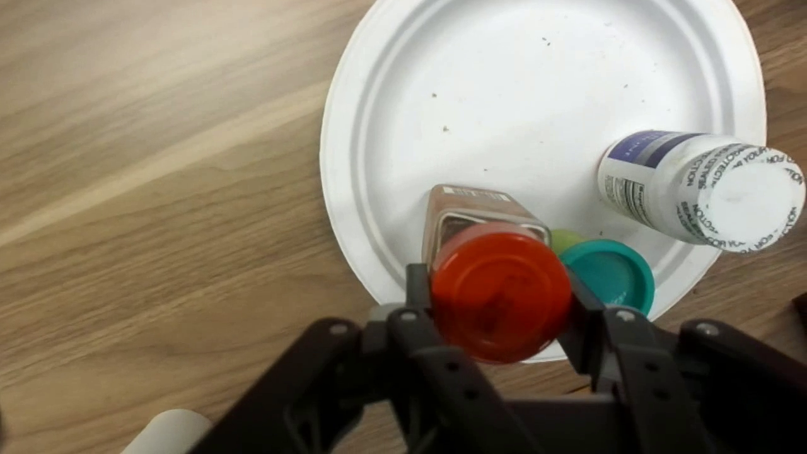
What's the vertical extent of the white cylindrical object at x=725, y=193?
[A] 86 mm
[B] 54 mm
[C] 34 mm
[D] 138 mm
A
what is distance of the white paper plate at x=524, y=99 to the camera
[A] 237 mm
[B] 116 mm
A
